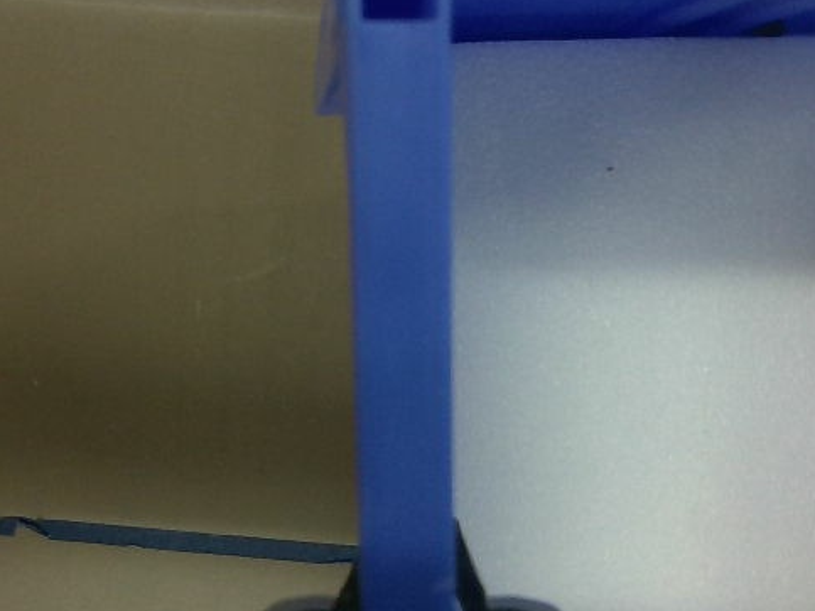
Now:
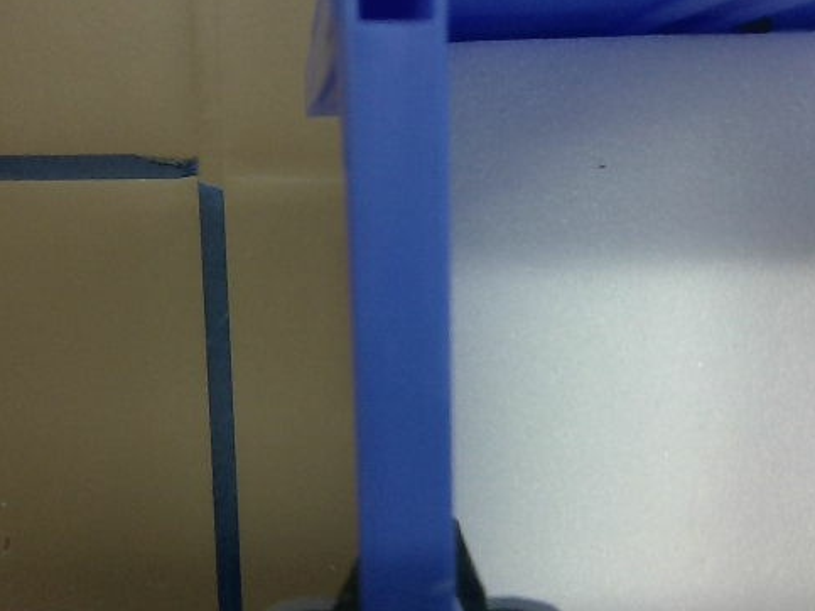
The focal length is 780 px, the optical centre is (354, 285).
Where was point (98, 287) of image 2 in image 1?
out of view
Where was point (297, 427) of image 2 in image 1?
[8, 244]
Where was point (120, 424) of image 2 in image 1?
out of view
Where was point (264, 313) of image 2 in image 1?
out of view
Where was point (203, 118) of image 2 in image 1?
out of view
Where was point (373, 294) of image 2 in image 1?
moved
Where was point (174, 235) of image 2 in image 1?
out of view
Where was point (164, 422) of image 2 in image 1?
out of view
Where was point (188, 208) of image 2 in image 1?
out of view
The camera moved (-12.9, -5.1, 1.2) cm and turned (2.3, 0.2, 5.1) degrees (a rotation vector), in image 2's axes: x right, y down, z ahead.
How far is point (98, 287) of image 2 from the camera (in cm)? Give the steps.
In image 1: out of view, so can't triangulate
Depth ≈ 32.2 cm
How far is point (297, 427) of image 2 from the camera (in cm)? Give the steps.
In image 1: (8, 244)
Lens distortion: small
Without the rotation = (8, 244) rotated by (-2.3, -0.2, -5.1) degrees = (4, 306)
Parallax in x = 4 − 297 = -293 px
Pixels from centre = 4 − 354 = -350 px
Depth = (focal length × move right − pixels from centre × move ahead) / parallax = (780 × (-12.9) − (-350) × 1.2) / (-293) = (-10062 − (-420)) / (-293) = -9642 / (-293) = 32.9 cm
